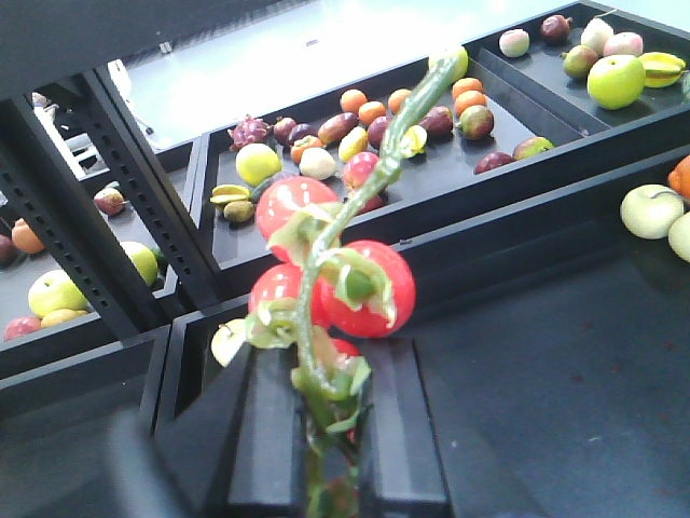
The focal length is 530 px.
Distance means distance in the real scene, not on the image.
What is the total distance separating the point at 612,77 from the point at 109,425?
3.748 feet

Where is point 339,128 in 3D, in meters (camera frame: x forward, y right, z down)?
(1.410, 0.019, -0.283)

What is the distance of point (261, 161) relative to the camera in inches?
50.93

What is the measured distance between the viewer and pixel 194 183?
133.2 cm

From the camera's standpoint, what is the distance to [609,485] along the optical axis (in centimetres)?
57.4

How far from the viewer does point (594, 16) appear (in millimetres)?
1477

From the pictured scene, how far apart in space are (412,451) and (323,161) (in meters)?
1.197

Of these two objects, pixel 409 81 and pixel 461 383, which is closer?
pixel 461 383

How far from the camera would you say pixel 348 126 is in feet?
4.668

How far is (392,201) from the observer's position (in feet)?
3.732

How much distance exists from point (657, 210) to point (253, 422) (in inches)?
34.03

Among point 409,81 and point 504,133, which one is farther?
point 409,81

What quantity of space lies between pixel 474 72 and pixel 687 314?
95.7 cm

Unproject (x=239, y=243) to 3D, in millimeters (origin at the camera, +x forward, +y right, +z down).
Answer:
(1186, -205, 18)

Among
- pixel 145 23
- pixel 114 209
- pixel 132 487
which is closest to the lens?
pixel 132 487

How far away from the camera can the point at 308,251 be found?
4.46 inches

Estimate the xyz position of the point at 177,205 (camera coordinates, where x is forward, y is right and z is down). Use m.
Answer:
(0.877, -0.254, -0.049)

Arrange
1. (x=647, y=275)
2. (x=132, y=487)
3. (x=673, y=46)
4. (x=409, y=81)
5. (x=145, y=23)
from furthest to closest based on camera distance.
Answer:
1. (x=409, y=81)
2. (x=673, y=46)
3. (x=647, y=275)
4. (x=145, y=23)
5. (x=132, y=487)

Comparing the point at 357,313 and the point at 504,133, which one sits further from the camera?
the point at 504,133

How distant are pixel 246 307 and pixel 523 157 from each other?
586 millimetres

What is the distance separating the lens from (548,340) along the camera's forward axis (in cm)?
74.6

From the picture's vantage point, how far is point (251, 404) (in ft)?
0.303
